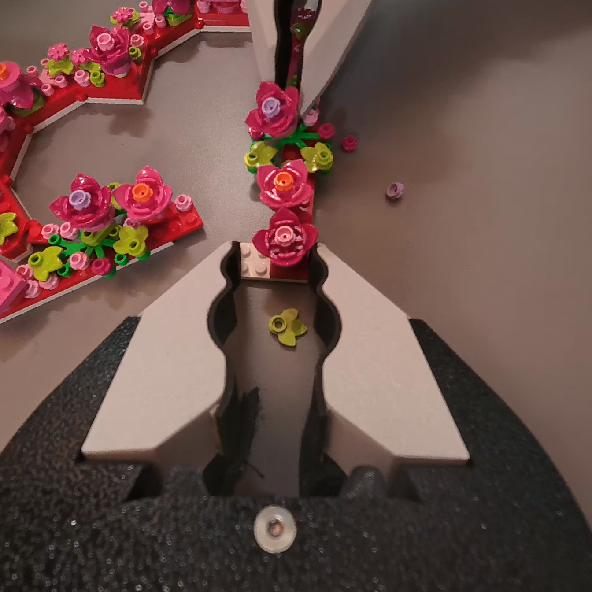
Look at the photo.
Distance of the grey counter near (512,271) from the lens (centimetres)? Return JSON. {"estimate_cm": 15.9}
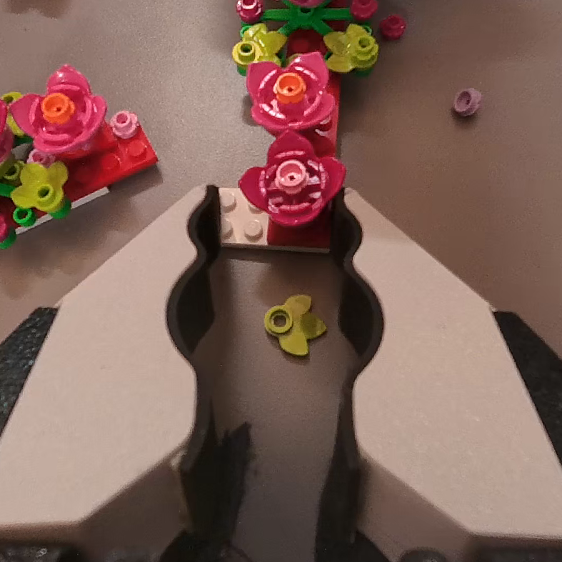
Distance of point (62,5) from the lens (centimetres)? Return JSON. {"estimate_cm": 17.9}
